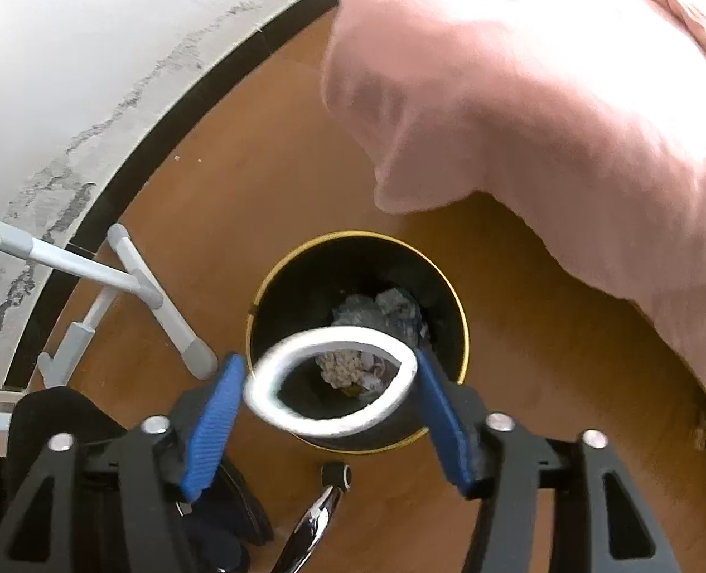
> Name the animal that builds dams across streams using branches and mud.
The beaver
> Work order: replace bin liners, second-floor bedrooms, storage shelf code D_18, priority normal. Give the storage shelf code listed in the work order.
D_18
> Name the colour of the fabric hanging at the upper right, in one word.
Pink
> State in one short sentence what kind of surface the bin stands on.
It stands on a brown, wood-look floor.
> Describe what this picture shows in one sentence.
A gripper with blue pads holds a white ring-shaped object above a dark bin with some rubbish in it, beside a hanging pink cloth.
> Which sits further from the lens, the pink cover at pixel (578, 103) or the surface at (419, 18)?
The surface at (419, 18)
